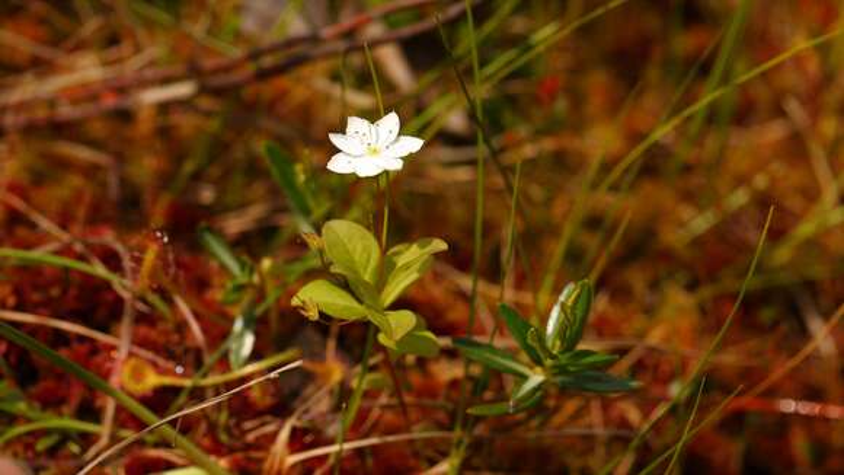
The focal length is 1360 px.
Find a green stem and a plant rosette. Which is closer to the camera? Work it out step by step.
Green stem: pixel (232, 375), depth ≈ 22.6 cm
Plant rosette: pixel (371, 286), depth ≈ 20.5 cm
Comparison: 20.5 < 22.6
Answer: plant rosette
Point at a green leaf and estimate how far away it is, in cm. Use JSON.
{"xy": [288, 184], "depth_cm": 24.4}
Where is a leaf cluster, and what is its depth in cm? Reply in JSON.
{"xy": [547, 354], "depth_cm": 21.3}
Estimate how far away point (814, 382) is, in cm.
29.1
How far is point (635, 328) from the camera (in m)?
0.292
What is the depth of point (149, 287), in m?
0.238
